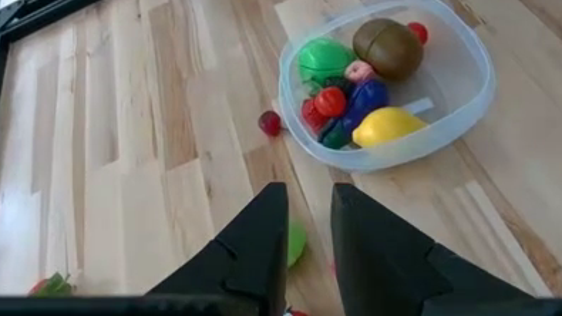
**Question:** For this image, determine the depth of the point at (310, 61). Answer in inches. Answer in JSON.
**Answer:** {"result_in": 16.4}

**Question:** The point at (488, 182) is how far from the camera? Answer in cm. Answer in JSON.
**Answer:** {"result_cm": 35.4}

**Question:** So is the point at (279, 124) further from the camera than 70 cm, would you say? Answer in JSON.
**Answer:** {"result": false}

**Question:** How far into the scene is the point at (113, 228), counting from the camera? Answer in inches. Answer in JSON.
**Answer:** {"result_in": 17.6}

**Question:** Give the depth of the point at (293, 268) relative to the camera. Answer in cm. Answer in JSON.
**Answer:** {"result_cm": 36.9}

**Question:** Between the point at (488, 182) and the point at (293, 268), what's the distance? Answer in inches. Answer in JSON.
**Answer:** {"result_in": 6.4}

